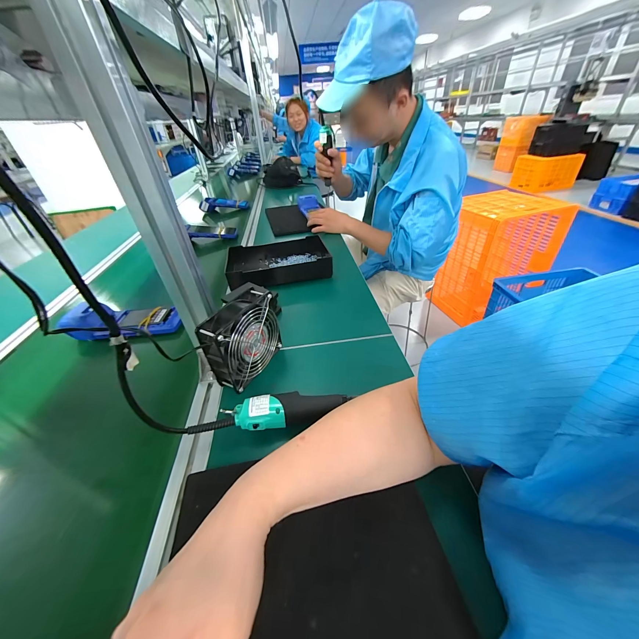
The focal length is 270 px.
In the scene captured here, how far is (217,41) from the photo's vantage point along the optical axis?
1.496 meters

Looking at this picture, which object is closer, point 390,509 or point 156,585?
point 156,585

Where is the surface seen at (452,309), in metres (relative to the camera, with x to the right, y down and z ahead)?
(0.783, -0.057, 1.579)

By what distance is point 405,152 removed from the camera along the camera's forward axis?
784 millimetres

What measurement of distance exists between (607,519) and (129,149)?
0.487m

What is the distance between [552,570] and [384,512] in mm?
136

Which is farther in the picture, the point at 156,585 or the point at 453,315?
the point at 453,315

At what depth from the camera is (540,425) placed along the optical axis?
0.590 feet

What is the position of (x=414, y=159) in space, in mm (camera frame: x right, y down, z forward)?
(272, -455, 765)

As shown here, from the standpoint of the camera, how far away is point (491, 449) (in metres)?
0.198

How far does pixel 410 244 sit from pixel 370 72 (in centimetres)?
41.9

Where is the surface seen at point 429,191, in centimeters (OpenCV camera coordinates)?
(30.5, -35.2, 74.1)

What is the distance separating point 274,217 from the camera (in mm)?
1070

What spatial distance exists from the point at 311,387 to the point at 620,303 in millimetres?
374

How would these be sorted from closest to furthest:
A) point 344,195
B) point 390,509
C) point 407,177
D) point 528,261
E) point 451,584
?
1. point 451,584
2. point 390,509
3. point 407,177
4. point 344,195
5. point 528,261

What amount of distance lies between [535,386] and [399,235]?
718 millimetres

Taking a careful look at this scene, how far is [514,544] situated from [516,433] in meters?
0.107

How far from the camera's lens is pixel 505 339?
0.724 ft

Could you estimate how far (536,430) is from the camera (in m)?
0.181

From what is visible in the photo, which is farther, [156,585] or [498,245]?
[498,245]

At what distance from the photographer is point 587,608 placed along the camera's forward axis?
0.496 feet

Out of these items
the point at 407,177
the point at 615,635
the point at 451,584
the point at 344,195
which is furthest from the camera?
the point at 344,195

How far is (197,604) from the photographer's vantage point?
15.0cm
